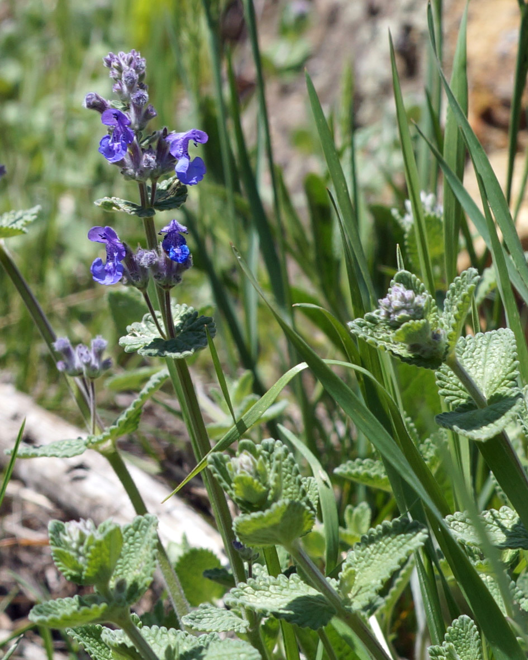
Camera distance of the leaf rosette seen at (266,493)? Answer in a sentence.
The depth of the leaf rosette seen at (266,493) is 23.7cm.
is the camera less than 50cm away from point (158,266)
yes
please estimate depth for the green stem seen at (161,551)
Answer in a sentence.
The range from the camera to the green stem seen at (161,551) is 31.2cm.
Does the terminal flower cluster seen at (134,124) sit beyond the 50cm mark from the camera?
no
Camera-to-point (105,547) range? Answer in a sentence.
The scene depth at point (105,547) is 24.1cm.
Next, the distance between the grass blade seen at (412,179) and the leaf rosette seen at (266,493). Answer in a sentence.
The real-world distance between the grass blade seen at (412,179) and the leaf rosette seen at (266,493) is approximately 11.6cm.
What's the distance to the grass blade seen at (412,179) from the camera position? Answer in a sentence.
The distance between the lens and the grass blade seen at (412,179) is 31.3cm.
